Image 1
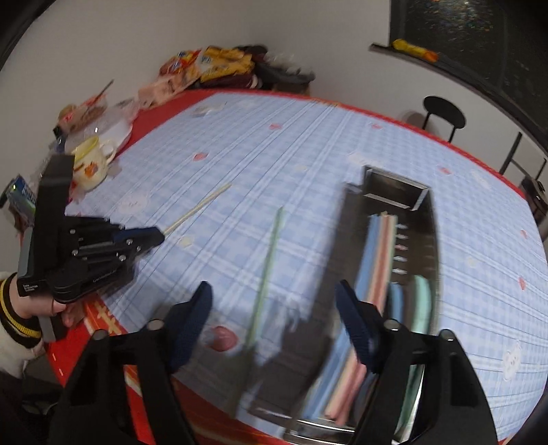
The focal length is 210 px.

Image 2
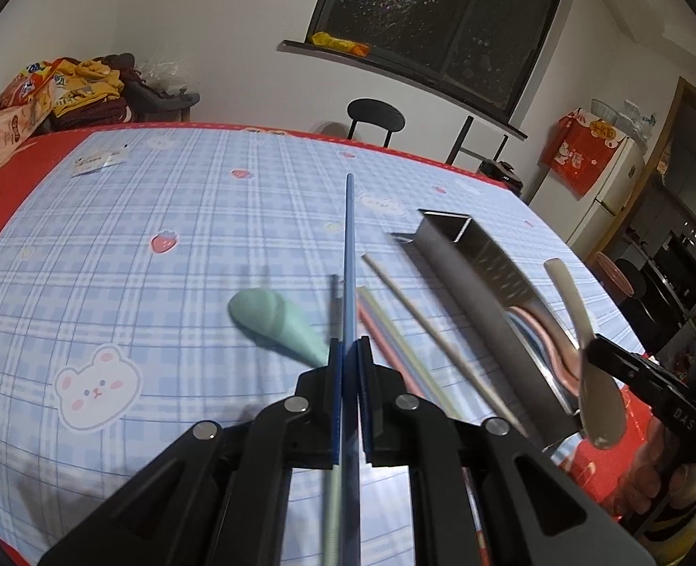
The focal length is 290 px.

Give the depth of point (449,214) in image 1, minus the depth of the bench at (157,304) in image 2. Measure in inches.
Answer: 2.4in
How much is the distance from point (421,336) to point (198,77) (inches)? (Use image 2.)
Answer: 48.7in
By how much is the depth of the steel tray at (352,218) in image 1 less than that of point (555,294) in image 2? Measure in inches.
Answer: 5.5in
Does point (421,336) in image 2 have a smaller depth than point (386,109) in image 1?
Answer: Yes
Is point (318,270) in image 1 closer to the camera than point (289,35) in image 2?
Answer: Yes
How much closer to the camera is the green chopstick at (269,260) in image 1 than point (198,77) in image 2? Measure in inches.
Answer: 24.4in
